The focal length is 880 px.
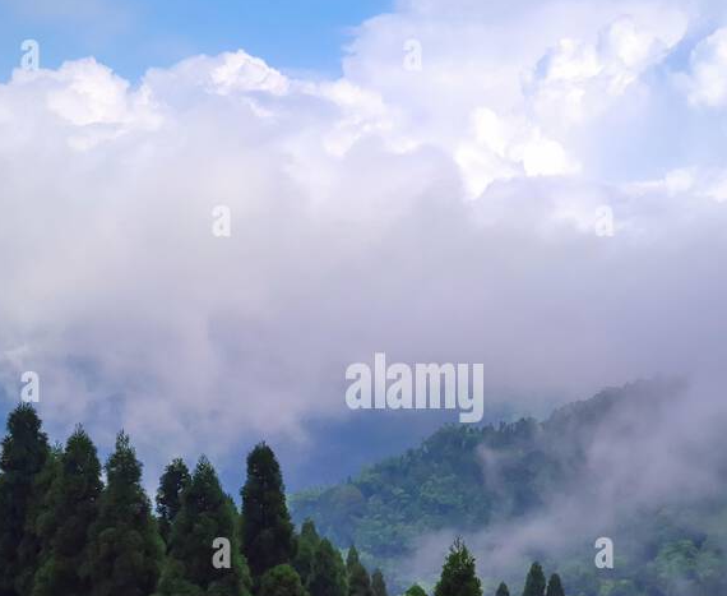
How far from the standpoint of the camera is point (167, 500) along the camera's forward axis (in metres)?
24.4

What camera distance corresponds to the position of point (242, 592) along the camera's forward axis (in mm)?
18923

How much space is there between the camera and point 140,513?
20273mm

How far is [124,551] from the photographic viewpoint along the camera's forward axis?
64.9 ft

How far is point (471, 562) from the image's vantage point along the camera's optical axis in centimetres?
1613

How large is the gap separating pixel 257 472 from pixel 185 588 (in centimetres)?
430

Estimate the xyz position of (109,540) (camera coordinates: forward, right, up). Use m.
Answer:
(19.92, -5.85, -5.64)

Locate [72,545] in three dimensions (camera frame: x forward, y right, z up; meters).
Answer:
(21.15, -7.10, -6.11)

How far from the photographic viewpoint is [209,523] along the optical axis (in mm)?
19540

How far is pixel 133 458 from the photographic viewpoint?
2043cm

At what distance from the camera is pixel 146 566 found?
1975cm

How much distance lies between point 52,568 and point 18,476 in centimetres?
409

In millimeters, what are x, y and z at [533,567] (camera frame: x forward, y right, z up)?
(60515, 12269, -19505)

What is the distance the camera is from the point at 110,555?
20.0 m
